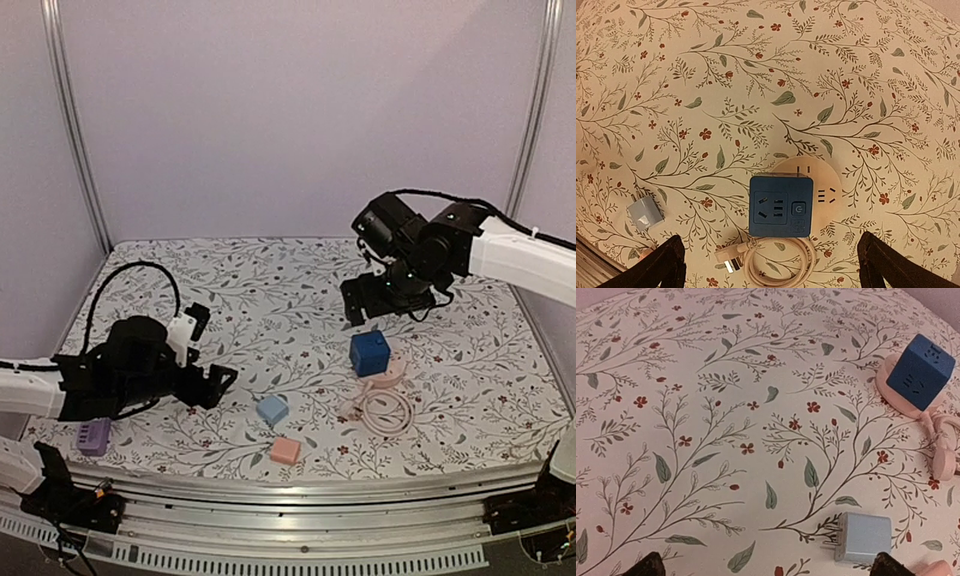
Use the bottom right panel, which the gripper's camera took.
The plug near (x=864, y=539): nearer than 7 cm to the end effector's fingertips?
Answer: no
